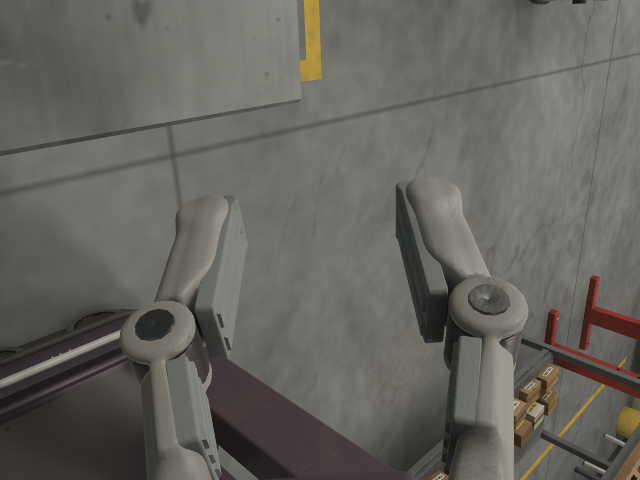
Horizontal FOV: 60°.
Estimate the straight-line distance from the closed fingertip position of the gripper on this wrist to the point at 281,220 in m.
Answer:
1.616

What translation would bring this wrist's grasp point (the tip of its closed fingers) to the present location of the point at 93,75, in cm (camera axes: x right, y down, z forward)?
(-15.9, -11.6, 27.0)

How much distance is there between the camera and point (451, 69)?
2.163 metres

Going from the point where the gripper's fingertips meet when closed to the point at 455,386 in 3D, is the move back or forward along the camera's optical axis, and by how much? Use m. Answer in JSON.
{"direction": "back", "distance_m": 0.038}

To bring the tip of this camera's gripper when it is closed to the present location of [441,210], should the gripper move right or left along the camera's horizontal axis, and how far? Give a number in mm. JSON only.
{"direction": "right", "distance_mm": 24}

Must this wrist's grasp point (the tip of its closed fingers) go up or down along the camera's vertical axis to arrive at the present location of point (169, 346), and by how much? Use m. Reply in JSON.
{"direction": "down", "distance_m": 0.017}

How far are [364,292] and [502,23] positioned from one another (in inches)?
50.30

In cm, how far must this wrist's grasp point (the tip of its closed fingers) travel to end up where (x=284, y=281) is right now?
169.6

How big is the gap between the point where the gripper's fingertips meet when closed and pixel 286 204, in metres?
1.615

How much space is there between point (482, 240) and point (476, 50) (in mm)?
901

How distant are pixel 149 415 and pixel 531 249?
328.1 cm

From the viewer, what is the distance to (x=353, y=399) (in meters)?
2.256

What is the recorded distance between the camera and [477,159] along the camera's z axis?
247.1cm

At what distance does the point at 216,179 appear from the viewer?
1522 millimetres

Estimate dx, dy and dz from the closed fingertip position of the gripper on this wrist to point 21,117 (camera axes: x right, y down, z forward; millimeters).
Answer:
(-196, -81, 244)

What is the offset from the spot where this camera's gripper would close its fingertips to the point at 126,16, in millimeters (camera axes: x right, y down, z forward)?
(-138, -160, 276)

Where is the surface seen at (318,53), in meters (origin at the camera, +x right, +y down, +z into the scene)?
(-0.004, -0.558, 1.665)

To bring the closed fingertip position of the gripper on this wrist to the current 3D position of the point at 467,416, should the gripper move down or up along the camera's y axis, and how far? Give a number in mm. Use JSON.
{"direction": "down", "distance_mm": 24}

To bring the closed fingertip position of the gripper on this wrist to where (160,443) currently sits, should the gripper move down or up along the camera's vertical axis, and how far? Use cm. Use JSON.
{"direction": "down", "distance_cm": 2.8}

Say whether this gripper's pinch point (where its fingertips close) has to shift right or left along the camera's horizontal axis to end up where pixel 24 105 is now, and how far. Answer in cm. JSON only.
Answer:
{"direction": "left", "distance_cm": 19.3}
